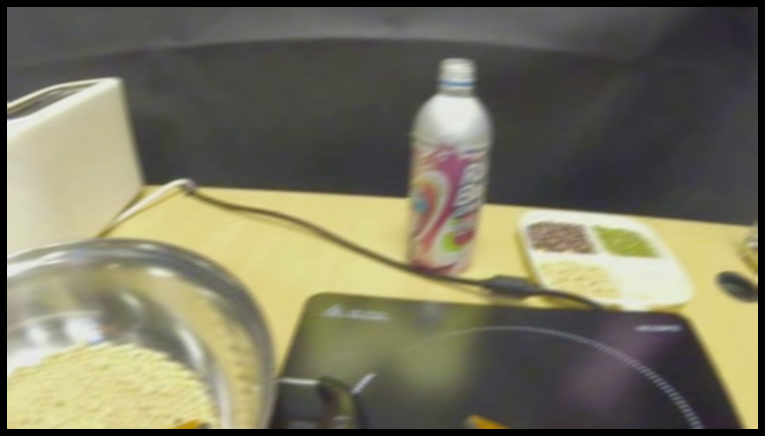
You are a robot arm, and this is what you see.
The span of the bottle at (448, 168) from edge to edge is 0.064 m.
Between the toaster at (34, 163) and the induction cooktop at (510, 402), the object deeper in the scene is the toaster.
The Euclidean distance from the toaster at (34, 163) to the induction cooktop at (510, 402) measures 0.436 m.
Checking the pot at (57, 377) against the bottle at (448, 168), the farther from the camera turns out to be the bottle.
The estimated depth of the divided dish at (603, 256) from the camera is 0.410 m.
